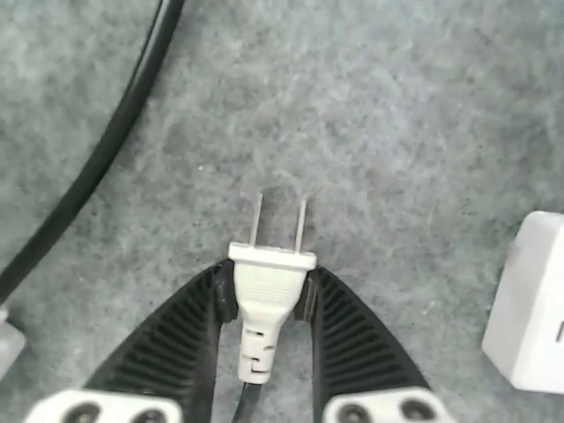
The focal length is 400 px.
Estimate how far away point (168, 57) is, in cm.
9.6
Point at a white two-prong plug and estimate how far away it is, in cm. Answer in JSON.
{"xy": [267, 294], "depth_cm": 11.1}
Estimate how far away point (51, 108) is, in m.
0.098
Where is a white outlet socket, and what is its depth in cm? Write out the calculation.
Pixel: (531, 304)
Endpoints: (522, 223), (522, 389)
Apparent size = 389 - 223 = 166 px
Actual size ≈ 4.6 cm
Distance = focal length * actual size / apparent size = 400 * 4.6 / 166 = 11.1 cm
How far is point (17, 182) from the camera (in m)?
0.102
